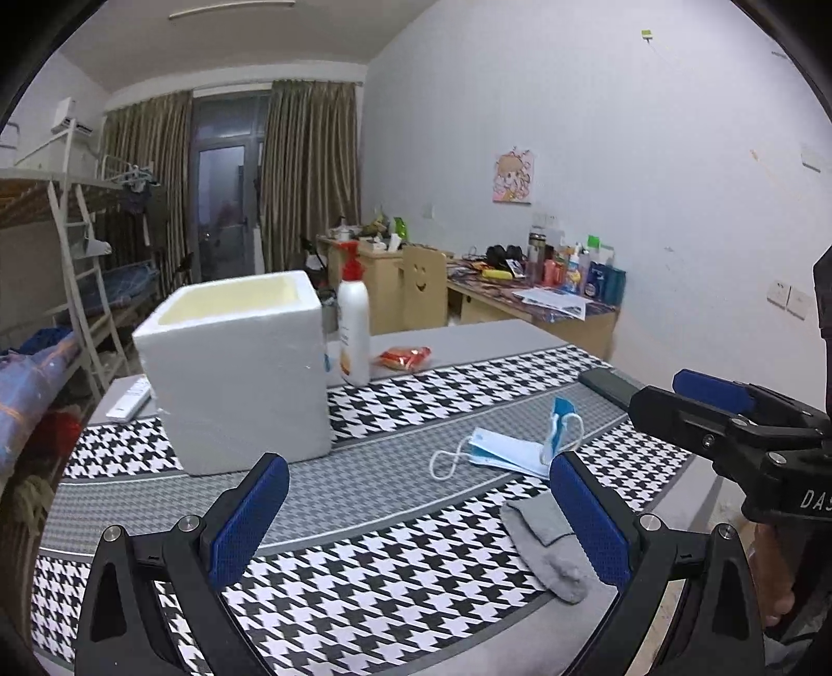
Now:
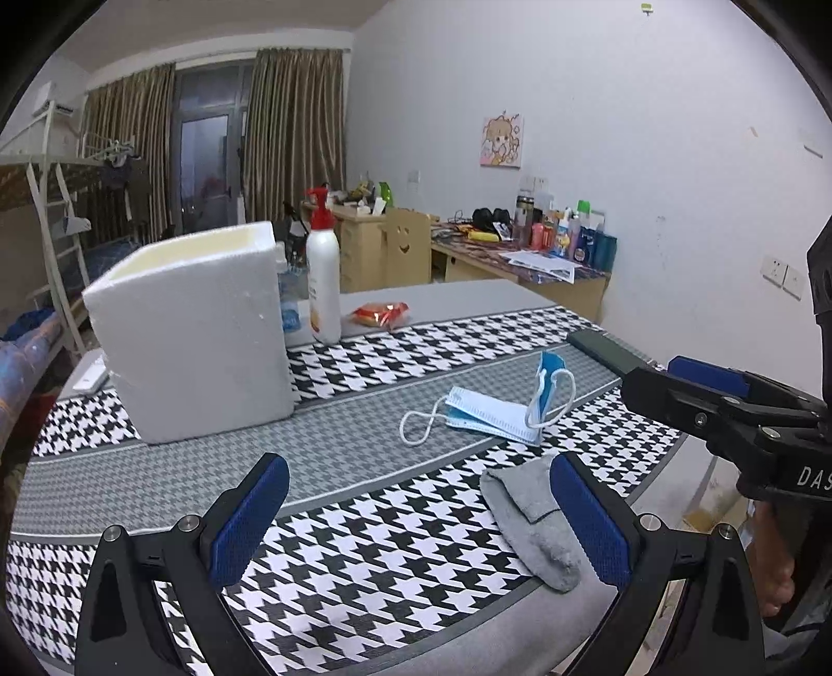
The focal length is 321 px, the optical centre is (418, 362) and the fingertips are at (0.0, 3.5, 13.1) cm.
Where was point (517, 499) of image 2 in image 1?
[533, 526]
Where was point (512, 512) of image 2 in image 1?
[528, 537]
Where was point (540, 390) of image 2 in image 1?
[552, 432]
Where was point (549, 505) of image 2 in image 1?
[561, 530]
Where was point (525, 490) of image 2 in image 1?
[540, 518]
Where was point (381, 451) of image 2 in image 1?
[413, 485]
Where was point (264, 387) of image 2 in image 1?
[304, 427]
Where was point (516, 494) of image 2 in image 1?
[531, 521]
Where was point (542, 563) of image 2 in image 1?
[554, 578]
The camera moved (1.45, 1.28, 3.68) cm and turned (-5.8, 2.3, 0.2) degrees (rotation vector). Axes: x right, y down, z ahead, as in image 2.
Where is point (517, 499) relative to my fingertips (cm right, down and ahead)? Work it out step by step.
Same point in image 1: (533, 526)
Lens distortion: too large to triangulate
Depth by eye ≈ 20.8 cm
Right of the camera ≈ 7.1 cm
Down from the camera ≈ 9.9 cm
From the fingertips = (right, down, depth) − fingertips = (7.1, 9.9, 20.8) − (0.0, 3.5, 13.1) = (7.1, 6.4, 7.7) cm
Between the fingers? no
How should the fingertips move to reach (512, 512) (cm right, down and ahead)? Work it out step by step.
Same point in image 1: (528, 537)
Lens distortion: too large to triangulate
Depth by eye ≈ 20.7 cm
Right of the camera ≈ 6.8 cm
Down from the camera ≈ 10.9 cm
From the fingertips = (right, down, depth) − fingertips = (6.8, 10.9, 20.7) − (0.0, 3.5, 13.1) = (6.8, 7.4, 7.6) cm
Between the fingers? no
